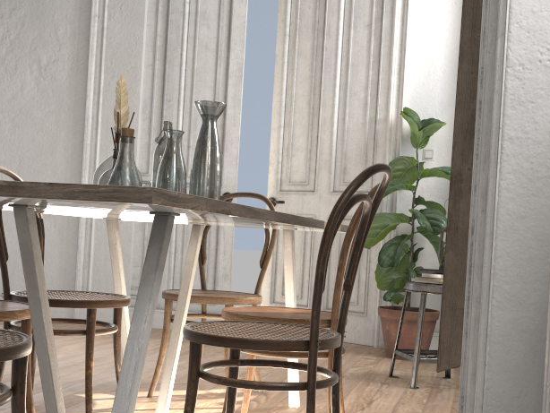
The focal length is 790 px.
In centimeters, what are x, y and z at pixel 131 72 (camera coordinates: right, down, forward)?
(-107, -100, 603)

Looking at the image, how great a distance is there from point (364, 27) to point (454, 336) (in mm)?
4061

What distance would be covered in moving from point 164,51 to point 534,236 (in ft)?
16.2

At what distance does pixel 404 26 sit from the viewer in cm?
549

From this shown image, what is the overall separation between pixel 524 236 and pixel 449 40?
168 inches

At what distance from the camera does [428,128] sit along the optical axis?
194 inches

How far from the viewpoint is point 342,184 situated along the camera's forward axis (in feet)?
18.8

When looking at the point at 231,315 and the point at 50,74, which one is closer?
the point at 231,315

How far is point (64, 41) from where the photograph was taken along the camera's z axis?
20.3 feet

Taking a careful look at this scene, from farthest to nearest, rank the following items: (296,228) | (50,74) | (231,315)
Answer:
(50,74), (296,228), (231,315)

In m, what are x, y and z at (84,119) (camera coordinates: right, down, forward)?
(-1.44, -0.66, 6.11)

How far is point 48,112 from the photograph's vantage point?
6.19 m

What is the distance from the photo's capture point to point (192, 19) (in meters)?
5.97

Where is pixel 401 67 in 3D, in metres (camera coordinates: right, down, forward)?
(0.87, -0.95, 5.48)

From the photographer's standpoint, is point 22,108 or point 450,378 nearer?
point 450,378

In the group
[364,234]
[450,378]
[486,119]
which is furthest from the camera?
[450,378]

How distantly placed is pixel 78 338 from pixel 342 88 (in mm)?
2542

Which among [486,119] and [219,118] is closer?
[486,119]

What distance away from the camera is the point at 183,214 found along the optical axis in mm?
1976

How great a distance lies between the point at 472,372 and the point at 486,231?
0.90 ft

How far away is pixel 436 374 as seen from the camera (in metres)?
4.39

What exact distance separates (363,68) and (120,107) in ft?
11.1

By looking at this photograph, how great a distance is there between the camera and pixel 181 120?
19.5 ft
